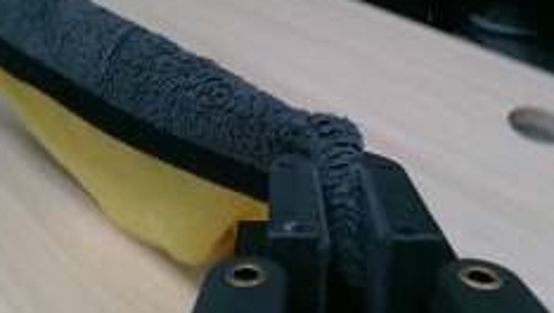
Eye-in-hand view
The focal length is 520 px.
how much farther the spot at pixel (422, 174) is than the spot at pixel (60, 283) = 3.0 inches
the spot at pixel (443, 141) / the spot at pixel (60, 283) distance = 11.2 inches
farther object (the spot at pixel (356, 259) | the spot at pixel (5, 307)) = the spot at pixel (5, 307)
